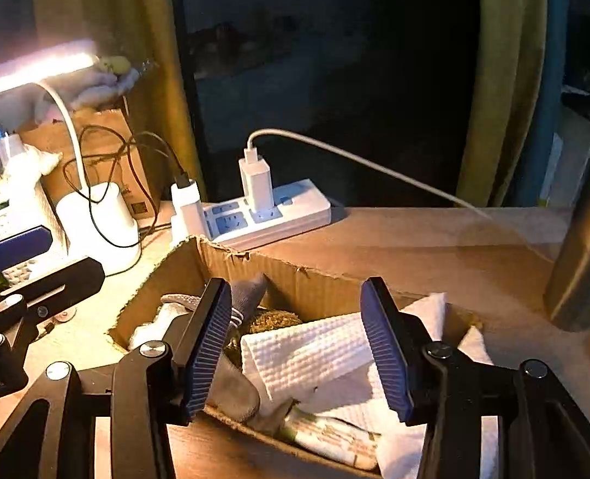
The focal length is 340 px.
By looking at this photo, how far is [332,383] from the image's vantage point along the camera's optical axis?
197 millimetres

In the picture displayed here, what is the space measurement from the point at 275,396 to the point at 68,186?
0.386 meters

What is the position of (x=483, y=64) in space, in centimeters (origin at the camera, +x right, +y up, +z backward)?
(43.5, 38.5, -59.9)

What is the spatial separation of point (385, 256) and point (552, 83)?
29.37 inches

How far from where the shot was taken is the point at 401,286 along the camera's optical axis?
329mm

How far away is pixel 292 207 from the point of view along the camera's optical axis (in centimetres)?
40.1

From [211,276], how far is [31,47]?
0.514 meters

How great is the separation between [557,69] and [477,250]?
27.05 inches

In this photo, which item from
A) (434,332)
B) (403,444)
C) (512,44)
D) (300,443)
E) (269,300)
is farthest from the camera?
(512,44)

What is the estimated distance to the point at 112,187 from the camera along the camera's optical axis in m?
0.371

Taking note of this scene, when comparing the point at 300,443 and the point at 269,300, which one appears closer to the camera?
the point at 300,443

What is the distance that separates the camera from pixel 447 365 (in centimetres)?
7.6

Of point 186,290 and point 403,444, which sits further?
point 186,290

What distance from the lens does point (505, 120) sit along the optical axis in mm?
664

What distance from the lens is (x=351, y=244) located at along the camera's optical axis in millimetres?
384

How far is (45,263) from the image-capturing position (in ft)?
0.999

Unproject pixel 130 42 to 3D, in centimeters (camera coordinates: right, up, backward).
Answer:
(-24.2, 27.7, -38.2)

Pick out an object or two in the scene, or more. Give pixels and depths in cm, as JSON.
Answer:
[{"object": "shallow brown cardboard box", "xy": [300, 274], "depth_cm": 26.6}]
